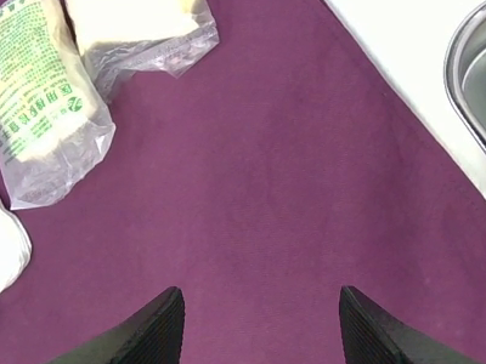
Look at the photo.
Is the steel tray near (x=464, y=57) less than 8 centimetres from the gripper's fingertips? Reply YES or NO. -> NO
